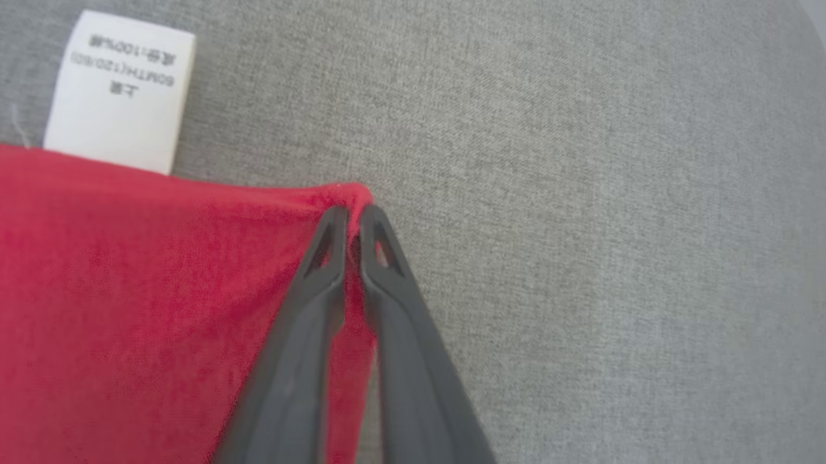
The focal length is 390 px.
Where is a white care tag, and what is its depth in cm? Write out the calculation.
Position in the image: (129, 56)
Edges: (106, 161), (136, 20)
Span in the image = √((136 - 106)² + (161 - 20)²) = 144 px
Actual span ≈ 3.5 cm
Depth = focal length × actual span / span in the image = 390 × 3.5 / 144 = 9.5 cm
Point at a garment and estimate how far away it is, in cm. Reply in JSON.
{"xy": [76, 279], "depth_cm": 8.4}
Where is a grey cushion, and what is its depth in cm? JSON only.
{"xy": [514, 55], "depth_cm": 13.1}
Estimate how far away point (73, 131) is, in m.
0.09
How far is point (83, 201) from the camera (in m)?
0.09
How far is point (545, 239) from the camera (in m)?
0.12
